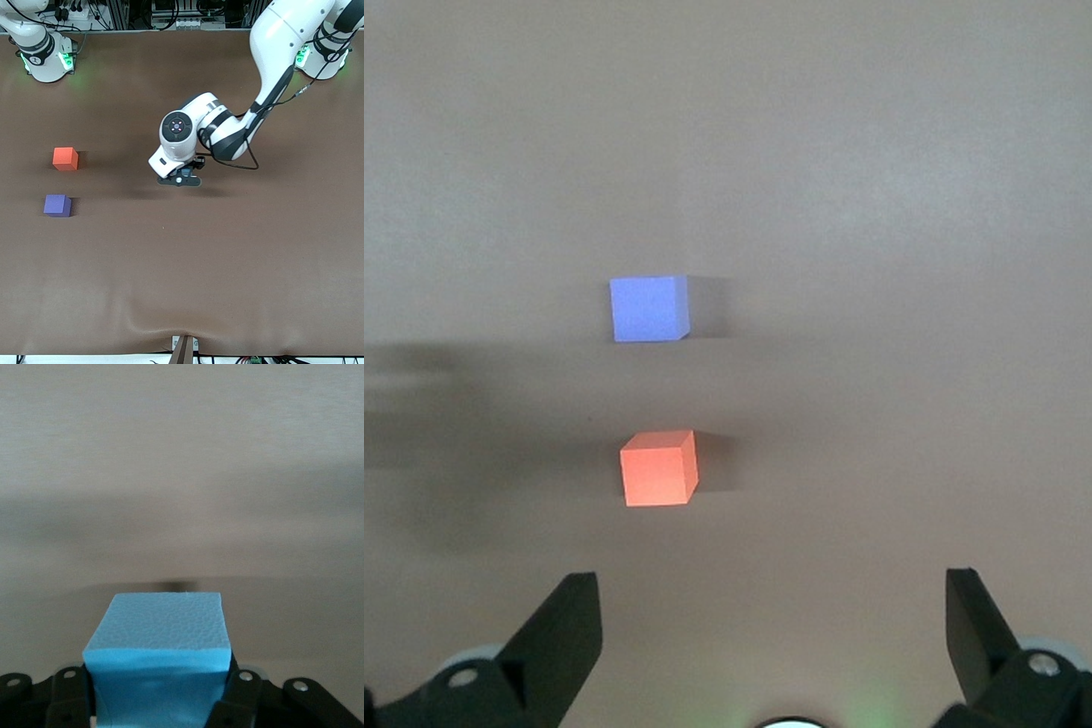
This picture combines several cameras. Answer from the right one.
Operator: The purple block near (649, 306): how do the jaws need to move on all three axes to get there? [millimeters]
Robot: Looks like 138 mm left, 70 mm up and 400 mm forward.
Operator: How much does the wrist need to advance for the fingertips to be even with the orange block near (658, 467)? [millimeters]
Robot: Estimated 411 mm.
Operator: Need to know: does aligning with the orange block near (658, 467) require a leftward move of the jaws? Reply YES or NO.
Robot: YES
